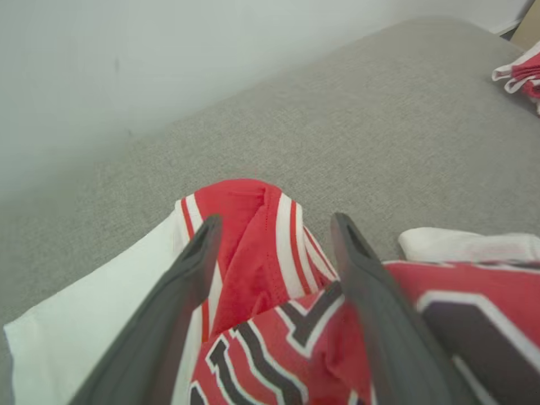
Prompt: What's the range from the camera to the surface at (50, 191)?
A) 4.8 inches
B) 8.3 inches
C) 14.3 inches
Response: B) 8.3 inches

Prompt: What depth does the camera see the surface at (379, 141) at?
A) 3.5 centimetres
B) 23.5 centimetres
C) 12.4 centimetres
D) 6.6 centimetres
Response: B) 23.5 centimetres

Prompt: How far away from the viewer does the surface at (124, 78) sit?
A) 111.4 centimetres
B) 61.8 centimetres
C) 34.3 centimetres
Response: C) 34.3 centimetres

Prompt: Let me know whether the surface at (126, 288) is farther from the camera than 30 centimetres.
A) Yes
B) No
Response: B) No

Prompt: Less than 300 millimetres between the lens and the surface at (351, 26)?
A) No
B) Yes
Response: A) No

